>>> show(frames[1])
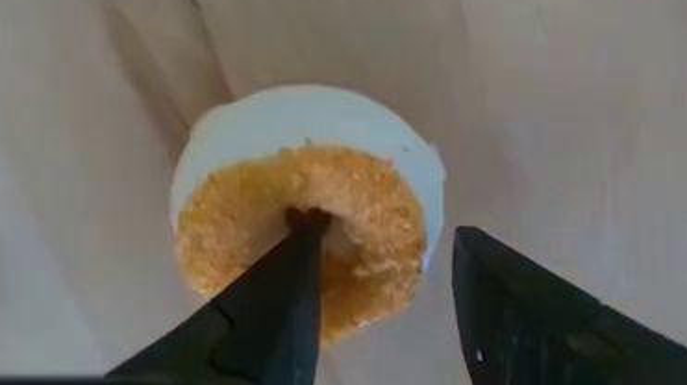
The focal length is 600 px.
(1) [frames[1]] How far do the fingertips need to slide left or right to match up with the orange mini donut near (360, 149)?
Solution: 0.8 cm to the left
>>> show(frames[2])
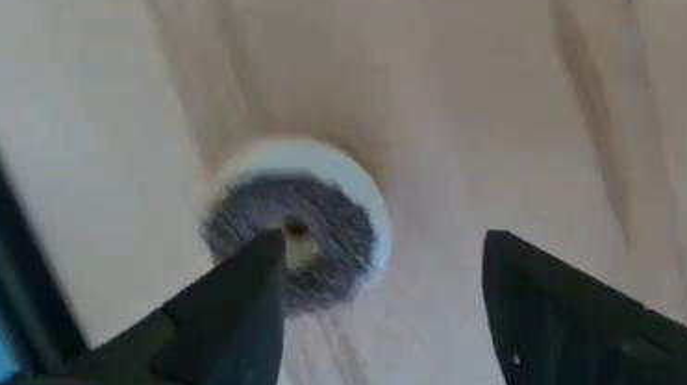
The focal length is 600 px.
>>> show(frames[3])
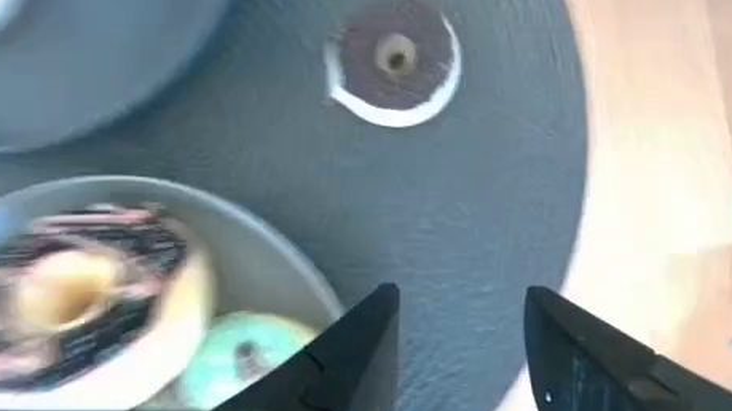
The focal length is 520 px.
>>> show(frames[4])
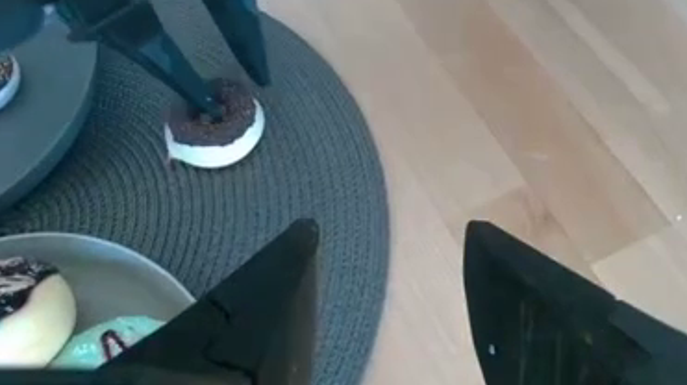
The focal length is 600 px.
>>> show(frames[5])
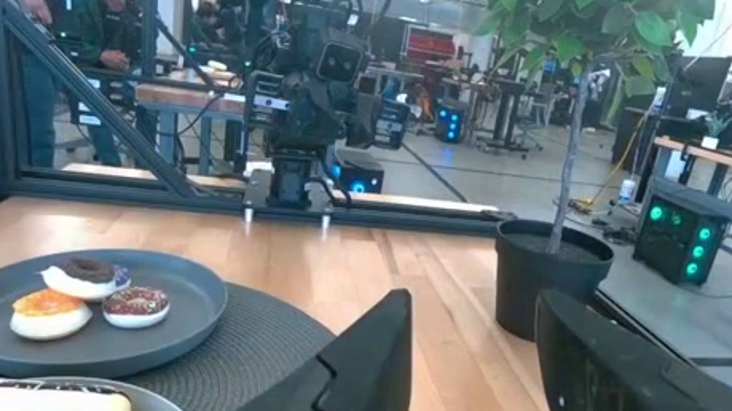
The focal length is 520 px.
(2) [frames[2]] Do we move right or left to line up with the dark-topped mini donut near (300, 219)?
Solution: left
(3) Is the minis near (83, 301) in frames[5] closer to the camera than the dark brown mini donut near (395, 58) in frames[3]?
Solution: nope
